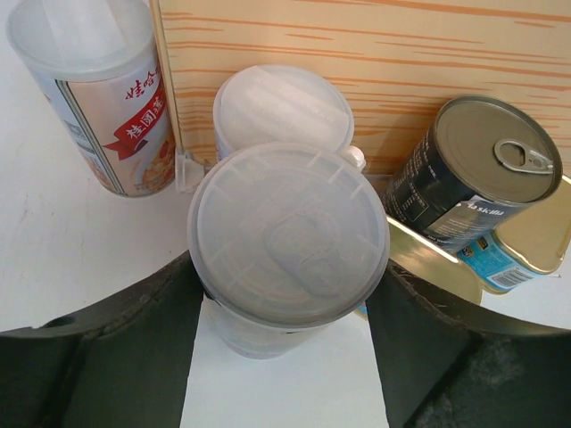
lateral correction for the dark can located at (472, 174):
Right.
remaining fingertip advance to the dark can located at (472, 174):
2 in.
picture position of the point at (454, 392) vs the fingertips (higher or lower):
Lower.
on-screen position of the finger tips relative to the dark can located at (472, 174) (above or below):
Below.
